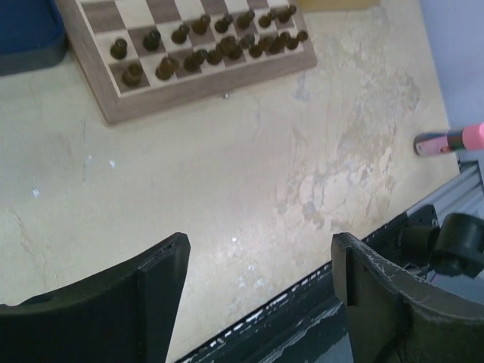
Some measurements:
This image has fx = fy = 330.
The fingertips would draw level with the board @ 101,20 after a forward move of 0.249m.
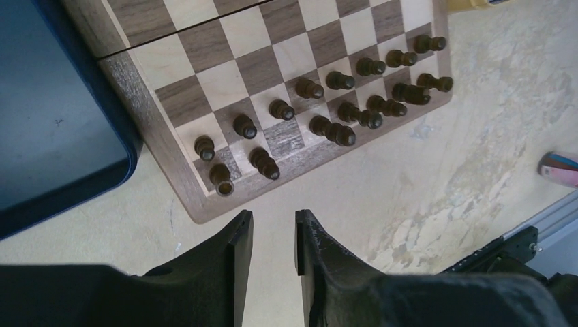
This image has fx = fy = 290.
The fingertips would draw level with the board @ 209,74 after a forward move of 0.112m.
